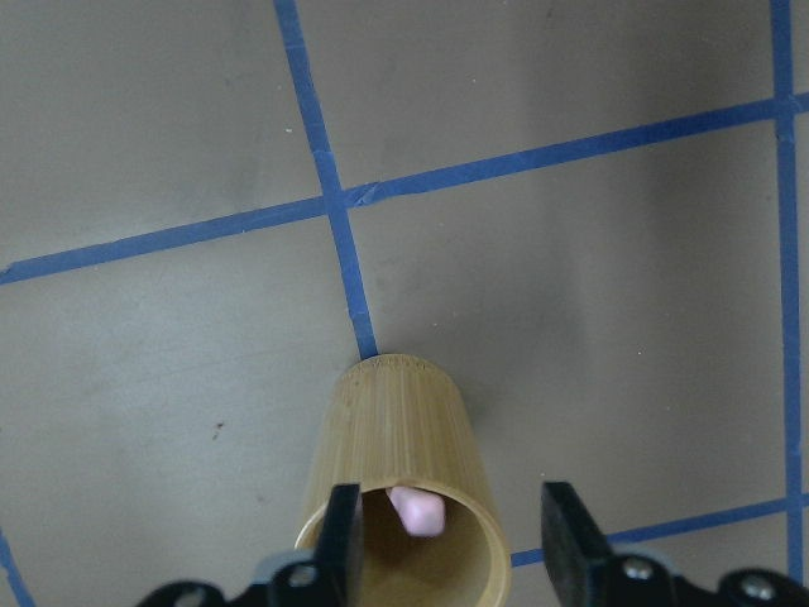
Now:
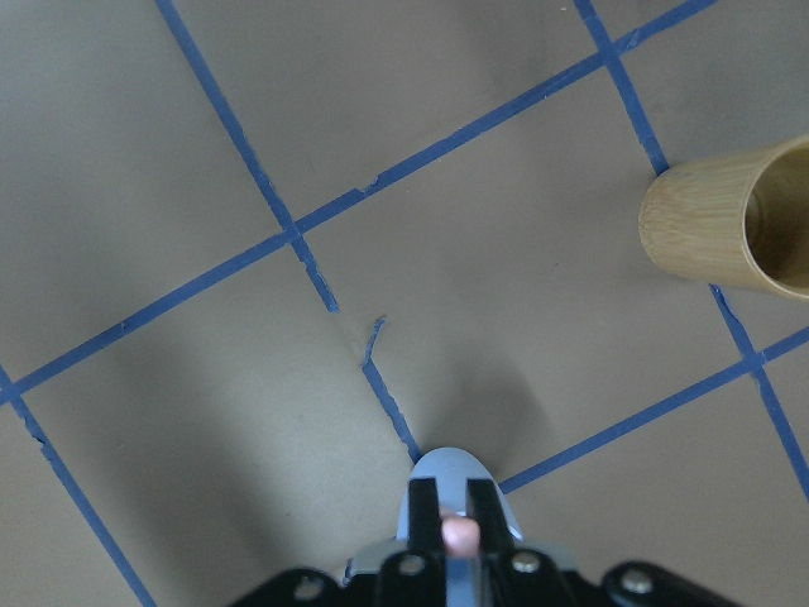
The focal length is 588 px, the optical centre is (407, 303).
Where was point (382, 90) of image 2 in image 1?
[34, 160]
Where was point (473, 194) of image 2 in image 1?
[132, 318]
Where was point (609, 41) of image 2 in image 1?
[339, 188]
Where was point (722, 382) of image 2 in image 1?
hidden
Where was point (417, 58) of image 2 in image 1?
[87, 134]
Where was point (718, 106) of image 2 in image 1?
[451, 302]
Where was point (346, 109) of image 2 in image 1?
out of view
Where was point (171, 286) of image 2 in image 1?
out of view
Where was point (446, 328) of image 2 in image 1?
[74, 458]
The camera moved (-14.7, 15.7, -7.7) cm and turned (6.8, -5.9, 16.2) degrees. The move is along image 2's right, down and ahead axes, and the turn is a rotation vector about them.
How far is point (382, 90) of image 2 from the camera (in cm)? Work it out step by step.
Same point in image 1: (34, 160)
Lens distortion: small
Without the rotation = (34, 160) rotated by (-6.8, 5.9, -16.2) degrees = (103, 331)
Disparity in x = 103 − 382 = -279 px
Pixels from centre = 103 − 407 = -304 px
Depth = (focal length × move right − pixels from centre × move ahead) / disparity = (588 × (-14.7) − (-304) × (-7.7)) / (-279) = (-8643.6 − 2340.8) / (-279) = -10984.4 / (-279) = 39.4 cm
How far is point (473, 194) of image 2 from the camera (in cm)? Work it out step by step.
Same point in image 1: (132, 318)
Lens distortion: small
Without the rotation = (132, 318) rotated by (-6.8, 5.9, -16.2) degrees = (222, 452)
Disparity in y = 452 − 194 = 258 px
Pixels from centre = 452 − 303 = 149 px
Depth = (focal length × move down − pixels from centre × move ahead) / disparity = (588 × 15.7 − 149 × (-7.7)) / 258 = (9231.6 − (-1147.3)) / 258 = 10378.9 / 258 = 40.2 cm
